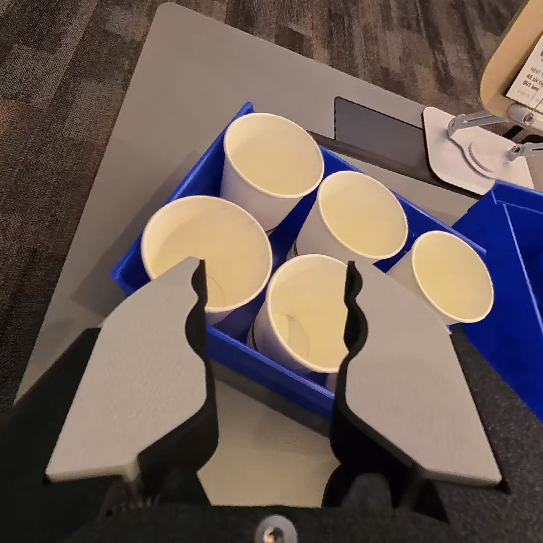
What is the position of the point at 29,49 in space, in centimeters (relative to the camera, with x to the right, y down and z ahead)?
(-83.8, -76.9, 132.1)

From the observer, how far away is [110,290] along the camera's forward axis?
0.33m

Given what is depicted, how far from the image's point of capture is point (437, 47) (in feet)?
7.78

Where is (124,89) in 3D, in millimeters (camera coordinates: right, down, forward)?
(-535, -661, 1375)

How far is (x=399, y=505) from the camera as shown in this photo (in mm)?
65

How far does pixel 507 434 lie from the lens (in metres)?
0.07

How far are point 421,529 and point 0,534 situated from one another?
0.06 metres

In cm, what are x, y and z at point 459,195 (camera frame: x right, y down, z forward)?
(29.1, -11.5, 56.0)

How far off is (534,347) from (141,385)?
391mm

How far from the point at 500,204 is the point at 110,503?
0.47 metres

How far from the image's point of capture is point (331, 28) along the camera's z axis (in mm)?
2056

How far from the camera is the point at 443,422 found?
68mm

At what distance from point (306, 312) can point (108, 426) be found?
0.904 feet

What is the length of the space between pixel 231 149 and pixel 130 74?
1.37m

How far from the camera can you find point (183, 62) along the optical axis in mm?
485

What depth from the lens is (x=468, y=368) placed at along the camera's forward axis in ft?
0.27

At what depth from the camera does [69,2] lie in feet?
4.88
